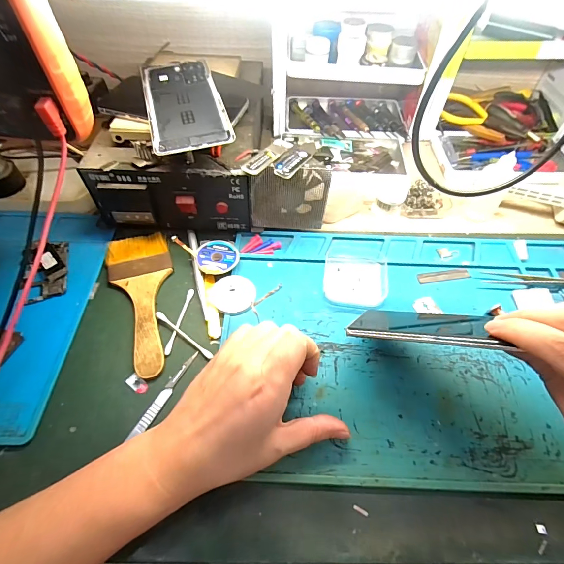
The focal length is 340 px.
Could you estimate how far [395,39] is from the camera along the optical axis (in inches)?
17.65

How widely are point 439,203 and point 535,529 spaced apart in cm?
33.0

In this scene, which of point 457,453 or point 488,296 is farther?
point 488,296

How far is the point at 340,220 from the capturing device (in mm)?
415

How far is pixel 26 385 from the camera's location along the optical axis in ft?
0.92

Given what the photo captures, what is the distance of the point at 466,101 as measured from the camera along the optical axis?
0.50 m

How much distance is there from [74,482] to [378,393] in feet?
0.74

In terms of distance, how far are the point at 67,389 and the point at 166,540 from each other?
0.472 ft

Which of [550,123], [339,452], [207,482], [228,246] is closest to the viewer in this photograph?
[207,482]

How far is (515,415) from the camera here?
0.898 feet

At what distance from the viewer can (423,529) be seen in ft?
0.75

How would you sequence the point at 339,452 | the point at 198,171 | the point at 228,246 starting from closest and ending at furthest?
the point at 339,452
the point at 198,171
the point at 228,246

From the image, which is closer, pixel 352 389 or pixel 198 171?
pixel 352 389

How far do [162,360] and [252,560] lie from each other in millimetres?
160

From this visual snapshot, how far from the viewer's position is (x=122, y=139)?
328mm

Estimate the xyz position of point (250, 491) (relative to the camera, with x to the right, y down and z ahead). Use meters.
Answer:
(-0.022, 0.149, 0.238)

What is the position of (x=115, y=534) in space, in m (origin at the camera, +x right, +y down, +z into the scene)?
(-0.097, 0.147, 0.196)

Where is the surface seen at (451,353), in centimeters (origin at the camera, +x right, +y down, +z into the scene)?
(15.4, 6.5, 30.5)

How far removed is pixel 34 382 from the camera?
0.922 feet

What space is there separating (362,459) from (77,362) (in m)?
0.25

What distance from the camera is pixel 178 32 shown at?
0.49 metres

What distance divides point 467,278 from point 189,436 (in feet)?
1.01

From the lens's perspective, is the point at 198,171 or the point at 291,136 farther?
the point at 291,136
